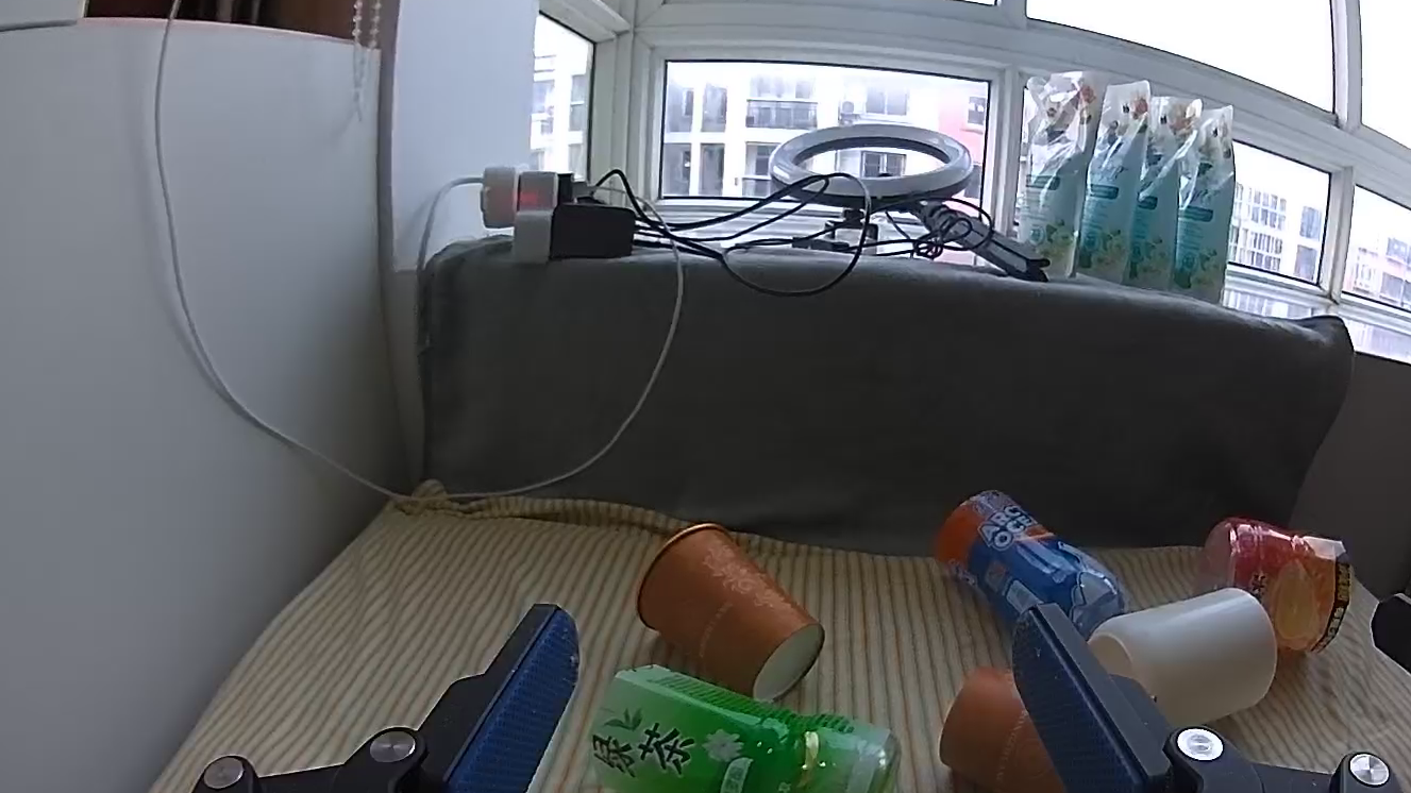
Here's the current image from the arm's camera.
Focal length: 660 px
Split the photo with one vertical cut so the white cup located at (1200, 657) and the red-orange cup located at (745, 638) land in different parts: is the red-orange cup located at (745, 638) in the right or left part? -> Left.
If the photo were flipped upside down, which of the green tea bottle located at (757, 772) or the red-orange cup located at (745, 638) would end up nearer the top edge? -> The green tea bottle.
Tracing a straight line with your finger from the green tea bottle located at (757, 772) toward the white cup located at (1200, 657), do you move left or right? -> Right.
